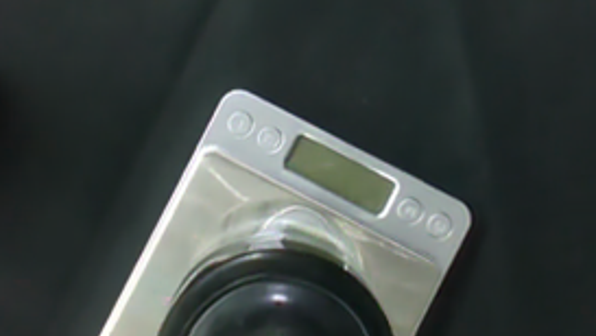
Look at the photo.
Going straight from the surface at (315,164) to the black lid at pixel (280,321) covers 5.6 inches.
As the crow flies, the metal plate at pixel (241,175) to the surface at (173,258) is 1.6 inches.
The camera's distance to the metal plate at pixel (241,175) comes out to 14.7 inches.
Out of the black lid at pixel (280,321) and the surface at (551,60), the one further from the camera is the surface at (551,60).
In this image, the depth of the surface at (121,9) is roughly 14.9 inches.
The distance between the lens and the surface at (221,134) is 14.6 inches.
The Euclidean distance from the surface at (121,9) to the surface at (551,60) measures 6.6 inches.
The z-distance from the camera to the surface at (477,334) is 15.4 inches.
